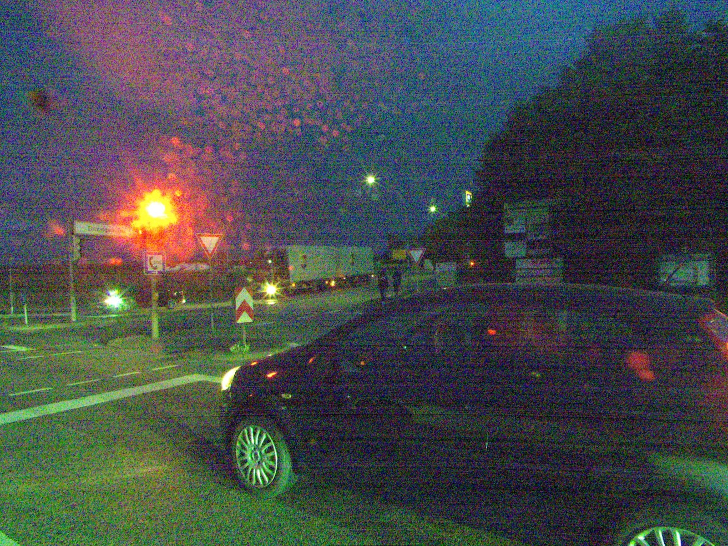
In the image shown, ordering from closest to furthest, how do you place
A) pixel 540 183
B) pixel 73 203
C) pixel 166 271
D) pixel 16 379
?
pixel 16 379, pixel 166 271, pixel 73 203, pixel 540 183

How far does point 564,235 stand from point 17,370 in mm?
19974

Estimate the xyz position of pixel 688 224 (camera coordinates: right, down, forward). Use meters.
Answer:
(14.82, -2.15, 19.93)

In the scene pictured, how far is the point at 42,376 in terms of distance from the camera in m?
7.51

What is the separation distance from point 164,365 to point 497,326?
25.5ft

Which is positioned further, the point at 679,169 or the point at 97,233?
the point at 679,169

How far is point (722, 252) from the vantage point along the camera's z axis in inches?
797

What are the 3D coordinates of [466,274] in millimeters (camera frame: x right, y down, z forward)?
(11133, 190, 47953)

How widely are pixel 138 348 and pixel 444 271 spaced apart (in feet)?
67.2

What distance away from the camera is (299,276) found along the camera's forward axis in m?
36.5

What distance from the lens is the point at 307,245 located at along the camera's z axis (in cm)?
3801

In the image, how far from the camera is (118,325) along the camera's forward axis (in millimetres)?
16795

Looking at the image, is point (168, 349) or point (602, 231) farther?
point (602, 231)

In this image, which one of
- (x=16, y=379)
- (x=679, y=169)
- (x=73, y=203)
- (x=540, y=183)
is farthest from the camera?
(x=540, y=183)

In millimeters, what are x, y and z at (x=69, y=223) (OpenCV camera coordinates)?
(-11149, -1797, 17386)

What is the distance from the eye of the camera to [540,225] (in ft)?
80.0

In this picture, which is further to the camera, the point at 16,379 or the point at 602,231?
the point at 602,231

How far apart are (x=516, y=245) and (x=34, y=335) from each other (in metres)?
22.0

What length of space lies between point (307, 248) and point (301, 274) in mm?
2304

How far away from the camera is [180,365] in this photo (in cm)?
848

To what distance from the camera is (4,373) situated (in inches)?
312

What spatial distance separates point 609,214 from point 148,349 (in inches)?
811

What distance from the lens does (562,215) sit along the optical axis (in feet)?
67.3
